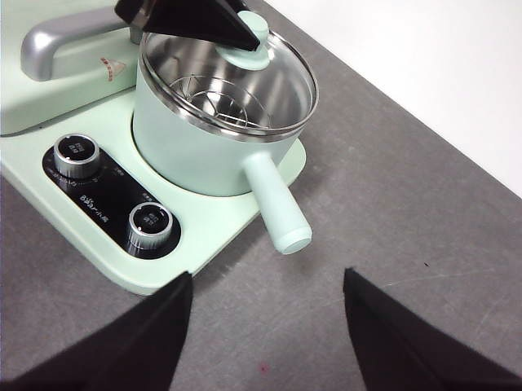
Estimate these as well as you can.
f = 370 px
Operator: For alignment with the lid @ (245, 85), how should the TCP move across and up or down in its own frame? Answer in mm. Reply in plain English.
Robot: To center the lid @ (245, 85) on the tool axis, the gripper moves 22mm to the left and 40mm up.
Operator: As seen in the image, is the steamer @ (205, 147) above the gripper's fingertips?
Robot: Yes.
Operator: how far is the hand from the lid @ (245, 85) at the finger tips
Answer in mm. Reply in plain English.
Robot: The Euclidean distance from the gripper fingertips to the lid @ (245, 85) is 283mm.
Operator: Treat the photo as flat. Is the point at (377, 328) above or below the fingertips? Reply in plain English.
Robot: The point at (377, 328) appears below the fingertips in the photo.
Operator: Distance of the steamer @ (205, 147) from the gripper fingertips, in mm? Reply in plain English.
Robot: The distance separating the steamer @ (205, 147) from the fingertips is 190mm.
